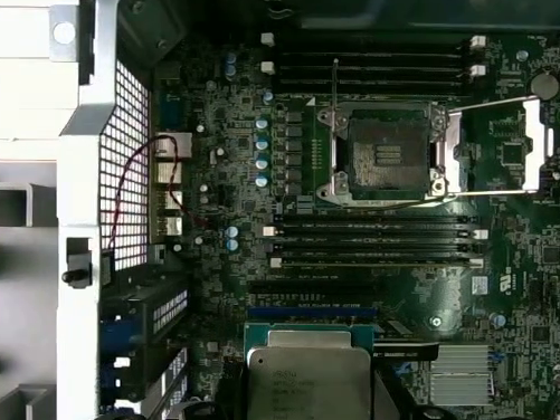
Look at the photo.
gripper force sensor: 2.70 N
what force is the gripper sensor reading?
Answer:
the gripper force sensor reads 2.70 N.
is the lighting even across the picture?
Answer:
no, the left side is bright and washed out while the board is fairly dark.
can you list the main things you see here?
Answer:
there's a green circuit board with a socket, long black slots, small capacitors, a thin red wire and a white metal case edge.
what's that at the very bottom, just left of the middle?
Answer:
it's a cpu with a silver metal lid, held close to the camera.
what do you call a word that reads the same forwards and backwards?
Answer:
a word like that is called a palindrome.
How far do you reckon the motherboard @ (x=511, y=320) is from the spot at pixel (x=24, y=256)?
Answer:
roughly 36.8 centimetres
